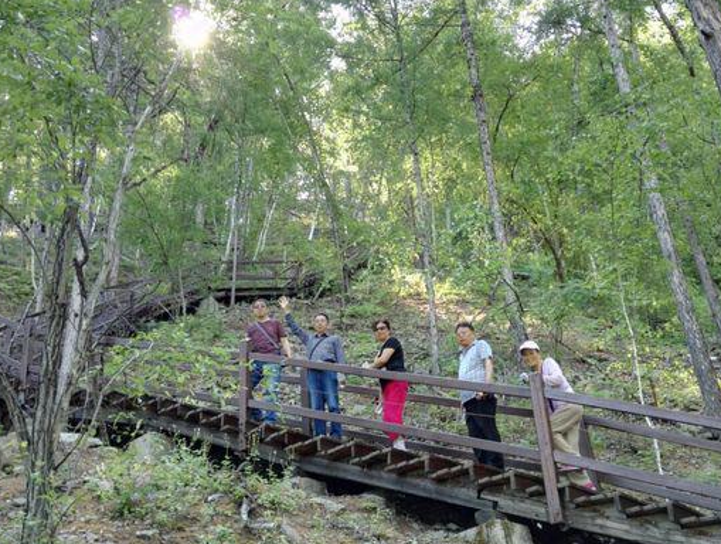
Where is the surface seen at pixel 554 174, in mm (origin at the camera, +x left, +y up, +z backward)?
(-3509, 1751, -10645)

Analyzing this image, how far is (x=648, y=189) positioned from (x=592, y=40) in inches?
275

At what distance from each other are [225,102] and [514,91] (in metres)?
9.05

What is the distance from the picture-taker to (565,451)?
6530 millimetres

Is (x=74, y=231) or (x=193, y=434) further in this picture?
(x=193, y=434)

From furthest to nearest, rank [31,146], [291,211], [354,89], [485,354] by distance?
1. [291,211]
2. [354,89]
3. [485,354]
4. [31,146]

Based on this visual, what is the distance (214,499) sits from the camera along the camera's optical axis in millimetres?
6570

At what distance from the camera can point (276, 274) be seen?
2159 cm

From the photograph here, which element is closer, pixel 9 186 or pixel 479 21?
pixel 9 186

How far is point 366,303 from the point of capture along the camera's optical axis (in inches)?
687

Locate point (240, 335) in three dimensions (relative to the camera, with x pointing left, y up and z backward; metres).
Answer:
(3.22, -1.70, -16.14)

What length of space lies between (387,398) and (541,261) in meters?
5.47

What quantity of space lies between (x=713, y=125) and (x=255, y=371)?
9.20 m

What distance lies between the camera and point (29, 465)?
352 cm

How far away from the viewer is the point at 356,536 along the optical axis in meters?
6.14

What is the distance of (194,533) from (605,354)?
11.6m

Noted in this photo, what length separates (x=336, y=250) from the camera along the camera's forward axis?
685 inches

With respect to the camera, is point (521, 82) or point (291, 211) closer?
point (521, 82)

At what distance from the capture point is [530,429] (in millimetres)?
10334

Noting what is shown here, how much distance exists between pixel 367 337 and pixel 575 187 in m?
6.40

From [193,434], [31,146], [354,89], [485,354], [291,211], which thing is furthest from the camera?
[291,211]

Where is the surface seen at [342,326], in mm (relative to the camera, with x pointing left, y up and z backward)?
(518, -1583, -17299)

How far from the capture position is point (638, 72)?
13.8 m
